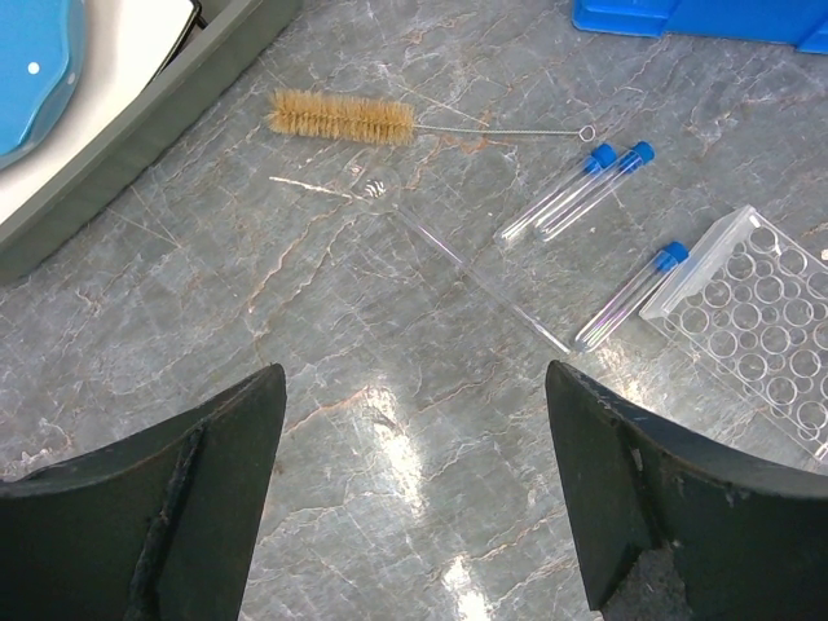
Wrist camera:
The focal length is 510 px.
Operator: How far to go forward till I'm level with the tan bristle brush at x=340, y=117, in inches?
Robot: approx. 8.2 inches
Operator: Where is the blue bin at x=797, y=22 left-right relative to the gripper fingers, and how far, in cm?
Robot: 21.5 centimeters right
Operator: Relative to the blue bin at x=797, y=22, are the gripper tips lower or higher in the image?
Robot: lower
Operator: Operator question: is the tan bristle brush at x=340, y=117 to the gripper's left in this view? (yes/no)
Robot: yes
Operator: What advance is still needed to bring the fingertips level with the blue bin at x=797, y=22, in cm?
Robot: approx. 22.6 centimeters
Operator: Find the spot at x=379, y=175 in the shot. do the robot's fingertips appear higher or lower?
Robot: lower
